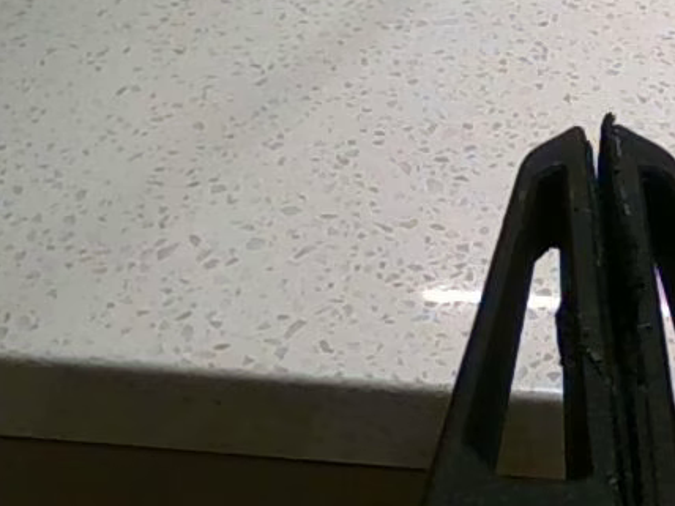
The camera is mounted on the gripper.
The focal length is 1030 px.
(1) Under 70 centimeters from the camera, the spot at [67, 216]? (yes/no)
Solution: yes
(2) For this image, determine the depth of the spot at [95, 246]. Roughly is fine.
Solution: 36 centimeters
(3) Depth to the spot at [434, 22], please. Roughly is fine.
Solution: 44 centimeters
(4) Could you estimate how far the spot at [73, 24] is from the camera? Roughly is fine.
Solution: 46 centimeters
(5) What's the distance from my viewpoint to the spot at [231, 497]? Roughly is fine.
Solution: 37 centimeters
